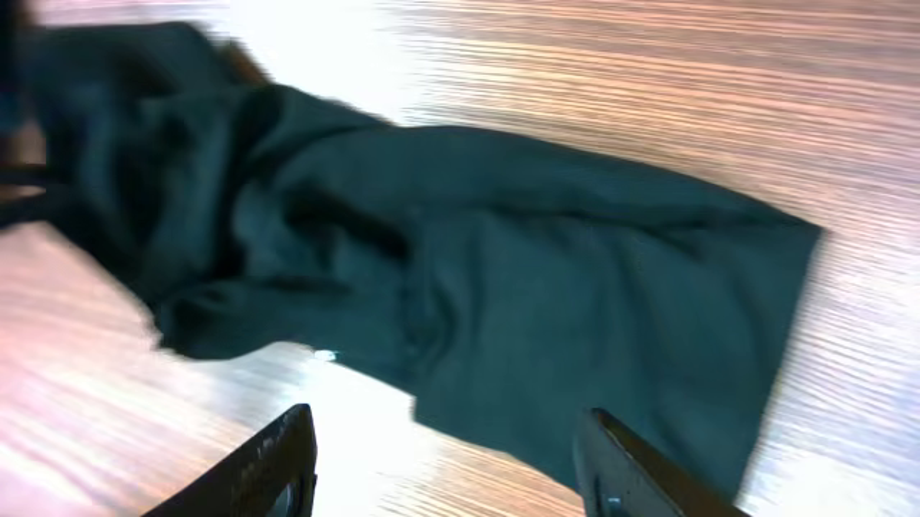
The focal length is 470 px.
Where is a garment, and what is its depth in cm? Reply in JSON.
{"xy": [535, 277], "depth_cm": 23.9}
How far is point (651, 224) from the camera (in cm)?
22.9
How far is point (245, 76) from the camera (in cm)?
29.4
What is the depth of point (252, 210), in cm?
26.8
